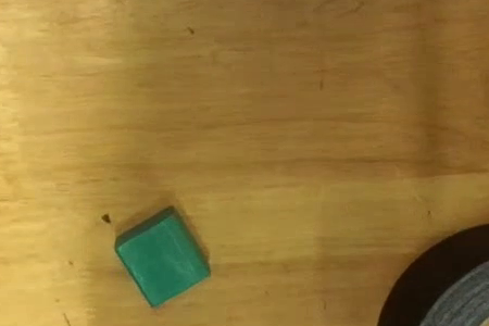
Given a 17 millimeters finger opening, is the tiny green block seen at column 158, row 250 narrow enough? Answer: No.
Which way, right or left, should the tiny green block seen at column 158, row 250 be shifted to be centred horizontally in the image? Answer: right
